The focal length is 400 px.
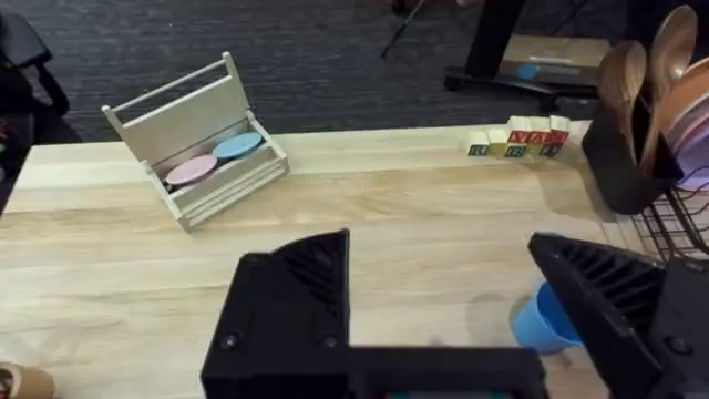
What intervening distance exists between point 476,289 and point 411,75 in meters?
1.738

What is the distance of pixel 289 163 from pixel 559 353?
47.6 cm

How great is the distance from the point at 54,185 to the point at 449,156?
2.119 ft

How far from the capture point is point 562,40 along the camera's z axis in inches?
80.60

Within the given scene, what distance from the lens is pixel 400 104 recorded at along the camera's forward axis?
1997 millimetres

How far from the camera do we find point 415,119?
6.385ft

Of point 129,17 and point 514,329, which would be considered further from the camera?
point 129,17

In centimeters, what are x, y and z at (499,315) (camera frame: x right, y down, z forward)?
(19.8, 14.9, 54.0)

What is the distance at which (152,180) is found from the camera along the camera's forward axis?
0.600 m

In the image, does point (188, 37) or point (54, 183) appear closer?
point (54, 183)

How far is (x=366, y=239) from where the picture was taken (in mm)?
598

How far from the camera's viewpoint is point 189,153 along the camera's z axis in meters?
0.643

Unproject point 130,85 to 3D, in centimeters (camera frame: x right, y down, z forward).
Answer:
(-114.2, -60.7, 208.2)

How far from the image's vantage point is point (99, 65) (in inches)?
85.13

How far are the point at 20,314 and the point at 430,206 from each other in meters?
0.591

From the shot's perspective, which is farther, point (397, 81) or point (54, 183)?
point (397, 81)

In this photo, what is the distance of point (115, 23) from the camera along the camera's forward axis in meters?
2.357

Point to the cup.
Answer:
(545,319)
